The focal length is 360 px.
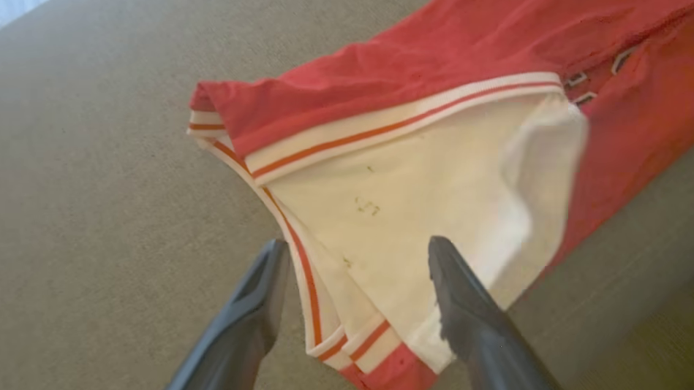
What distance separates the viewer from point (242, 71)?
0.784 ft

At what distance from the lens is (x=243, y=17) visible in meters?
0.26

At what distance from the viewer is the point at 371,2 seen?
0.25 m

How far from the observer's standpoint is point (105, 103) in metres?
0.25

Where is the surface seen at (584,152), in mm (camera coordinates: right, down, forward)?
(123, -22, 180)

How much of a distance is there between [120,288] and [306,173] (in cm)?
11.7

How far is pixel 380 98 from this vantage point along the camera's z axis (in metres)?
0.19

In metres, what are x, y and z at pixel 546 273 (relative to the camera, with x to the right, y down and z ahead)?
(0.104, 0.041, 0.179)

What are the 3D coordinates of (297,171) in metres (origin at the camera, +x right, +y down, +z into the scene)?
(-0.025, -0.012, 0.186)

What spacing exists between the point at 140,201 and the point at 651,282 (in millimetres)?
292

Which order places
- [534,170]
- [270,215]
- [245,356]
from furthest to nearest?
[270,215]
[534,170]
[245,356]

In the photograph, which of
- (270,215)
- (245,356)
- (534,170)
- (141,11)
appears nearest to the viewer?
(245,356)

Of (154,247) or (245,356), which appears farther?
(154,247)

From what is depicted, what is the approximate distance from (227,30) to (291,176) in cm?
14.0

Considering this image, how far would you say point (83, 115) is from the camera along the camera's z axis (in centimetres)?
24.8

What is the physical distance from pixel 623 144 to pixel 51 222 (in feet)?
1.07

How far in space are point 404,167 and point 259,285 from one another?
117mm

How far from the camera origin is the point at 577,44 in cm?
20.1

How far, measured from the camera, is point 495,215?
0.16 m

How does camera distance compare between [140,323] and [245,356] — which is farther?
[140,323]

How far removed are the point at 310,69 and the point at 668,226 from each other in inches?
8.61

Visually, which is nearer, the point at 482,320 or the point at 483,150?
the point at 482,320

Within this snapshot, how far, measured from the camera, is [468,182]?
0.17m
